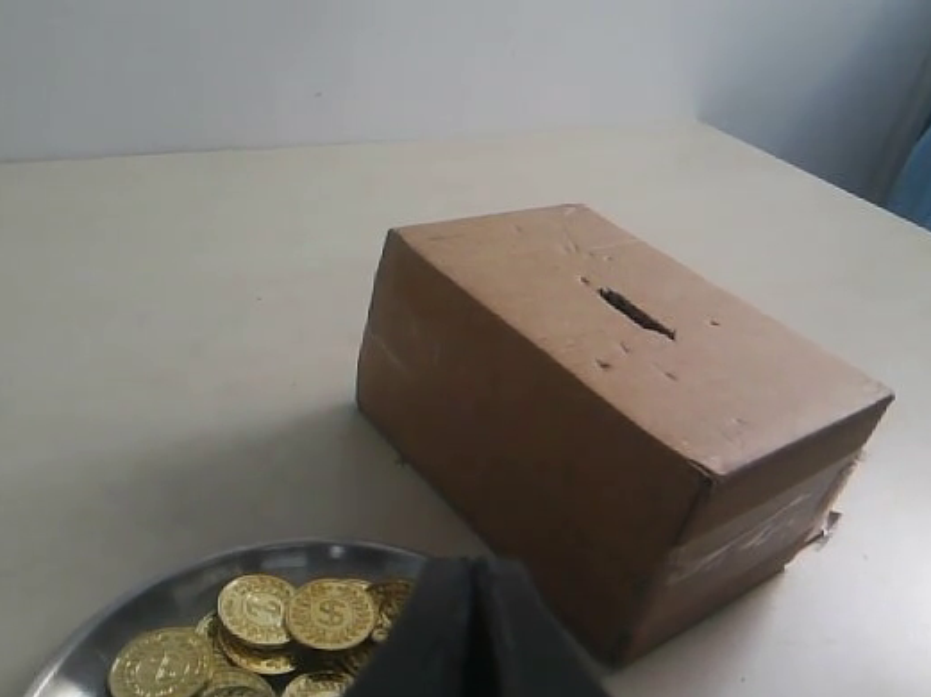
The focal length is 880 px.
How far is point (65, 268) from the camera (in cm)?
54.7
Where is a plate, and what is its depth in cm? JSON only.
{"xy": [84, 651], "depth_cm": 31.3}
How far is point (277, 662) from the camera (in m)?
0.334
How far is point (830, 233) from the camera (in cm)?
86.1
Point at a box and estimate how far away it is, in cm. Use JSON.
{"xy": [601, 410], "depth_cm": 33.1}
